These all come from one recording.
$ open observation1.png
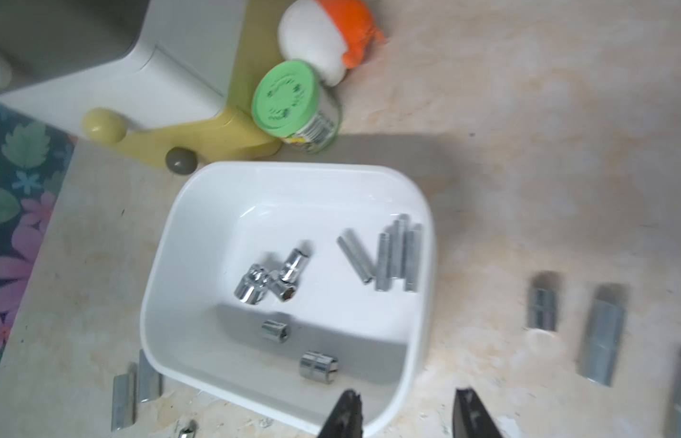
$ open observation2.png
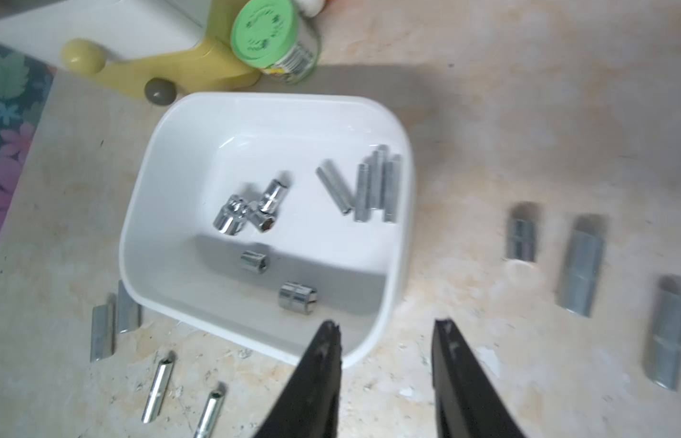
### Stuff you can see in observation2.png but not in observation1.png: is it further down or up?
Down.

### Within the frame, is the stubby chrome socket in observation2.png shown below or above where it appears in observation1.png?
Above.

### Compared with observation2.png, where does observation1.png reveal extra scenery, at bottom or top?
Top.

